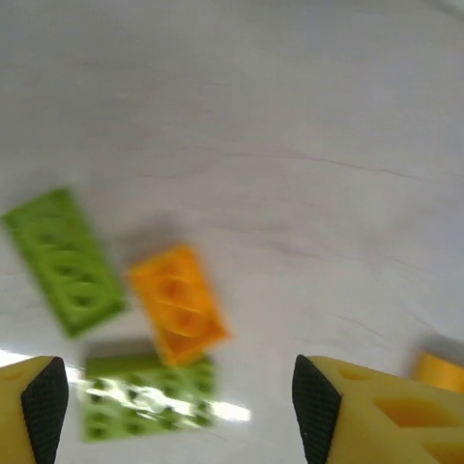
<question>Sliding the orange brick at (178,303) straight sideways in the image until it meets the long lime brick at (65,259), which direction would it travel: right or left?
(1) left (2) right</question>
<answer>(1) left</answer>
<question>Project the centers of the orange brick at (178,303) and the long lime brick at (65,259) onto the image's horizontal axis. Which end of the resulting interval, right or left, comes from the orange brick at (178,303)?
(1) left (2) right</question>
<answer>(2) right</answer>
